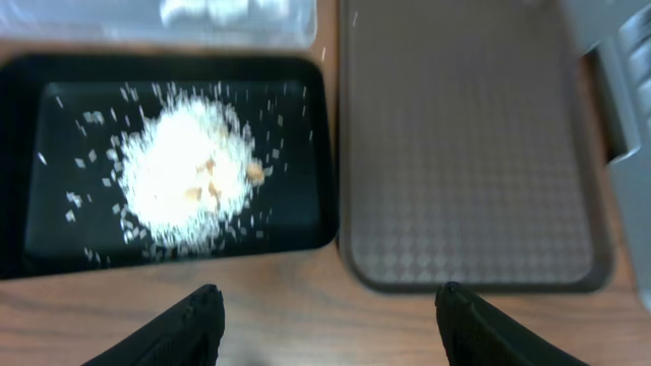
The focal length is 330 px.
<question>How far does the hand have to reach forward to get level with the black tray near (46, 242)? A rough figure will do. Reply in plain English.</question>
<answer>The forward offset of the black tray near (46, 242) from the gripper's fingertips along the gripper's axis is 15 centimeters.</answer>
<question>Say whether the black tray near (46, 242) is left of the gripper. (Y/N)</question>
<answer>Y</answer>
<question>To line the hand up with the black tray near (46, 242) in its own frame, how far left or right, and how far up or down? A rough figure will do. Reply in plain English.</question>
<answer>To center the black tray near (46, 242) on the tool axis, the gripper moves 23 centimeters to the left and 9 centimeters down.</answer>
